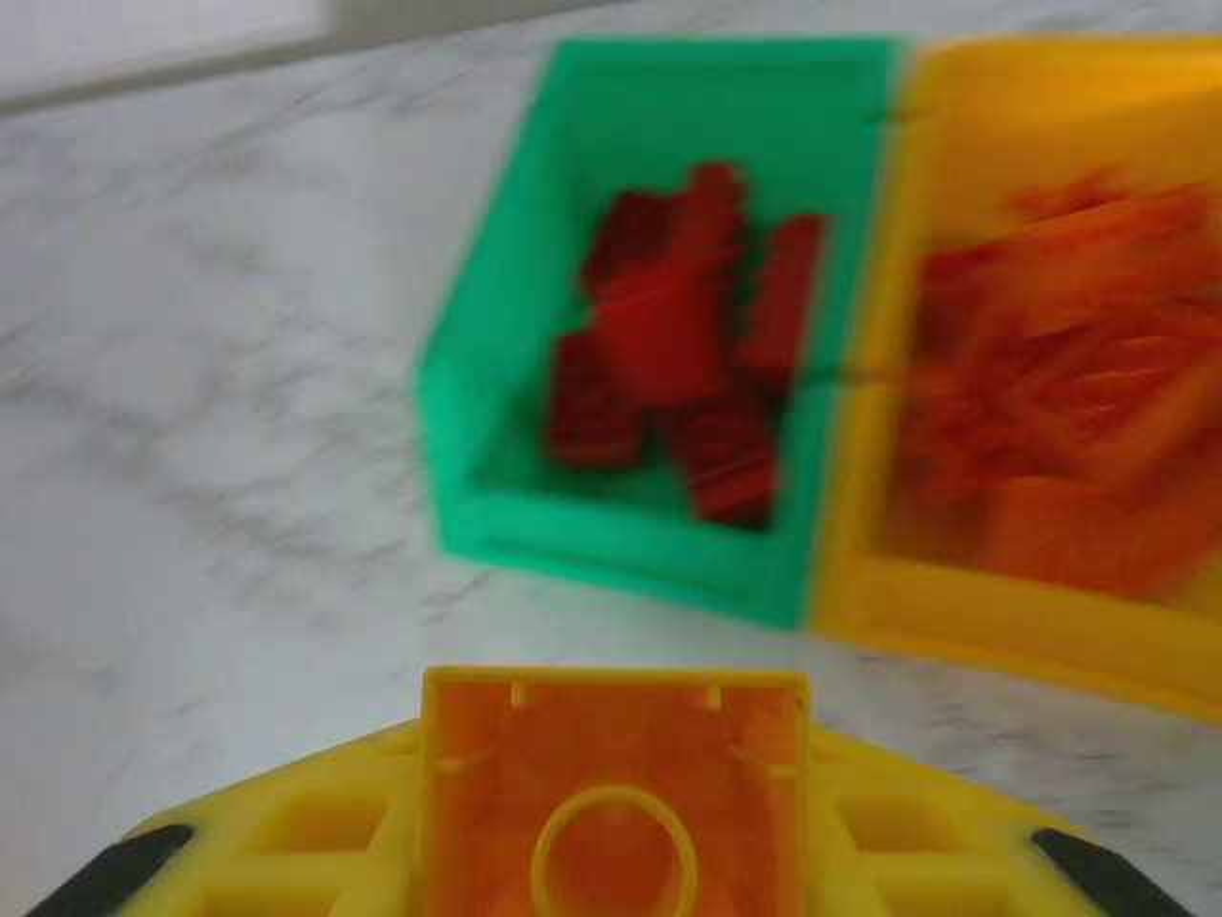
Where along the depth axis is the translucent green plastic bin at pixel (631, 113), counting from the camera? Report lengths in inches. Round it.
11

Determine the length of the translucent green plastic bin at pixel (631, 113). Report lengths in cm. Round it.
18

